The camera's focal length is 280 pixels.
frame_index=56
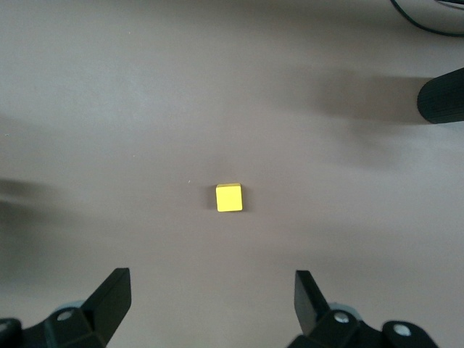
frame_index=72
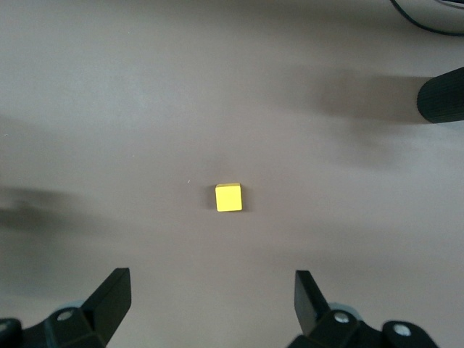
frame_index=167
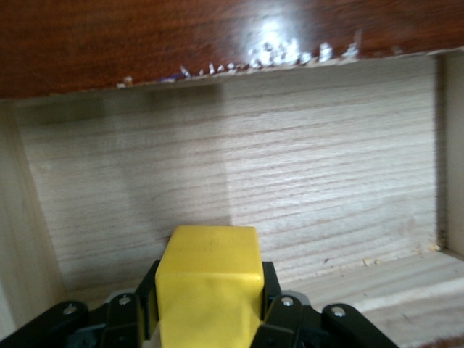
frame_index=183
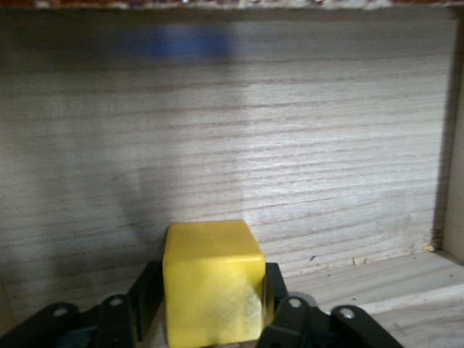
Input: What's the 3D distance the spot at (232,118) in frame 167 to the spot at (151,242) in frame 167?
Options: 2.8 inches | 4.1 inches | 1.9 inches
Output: 4.1 inches
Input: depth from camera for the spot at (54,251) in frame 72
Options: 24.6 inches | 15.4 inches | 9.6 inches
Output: 24.6 inches
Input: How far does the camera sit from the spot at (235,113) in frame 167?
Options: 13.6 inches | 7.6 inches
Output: 7.6 inches
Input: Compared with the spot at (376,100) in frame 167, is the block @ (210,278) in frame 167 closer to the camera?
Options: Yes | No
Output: Yes
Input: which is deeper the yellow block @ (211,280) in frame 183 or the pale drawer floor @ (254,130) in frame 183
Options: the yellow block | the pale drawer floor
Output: the pale drawer floor
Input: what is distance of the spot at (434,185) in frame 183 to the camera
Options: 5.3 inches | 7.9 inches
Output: 7.9 inches
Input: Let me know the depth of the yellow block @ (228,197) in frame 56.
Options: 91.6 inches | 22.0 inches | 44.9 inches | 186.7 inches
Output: 22.0 inches
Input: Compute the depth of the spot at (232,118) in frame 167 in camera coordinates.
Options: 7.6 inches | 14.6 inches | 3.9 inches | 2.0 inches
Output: 7.6 inches
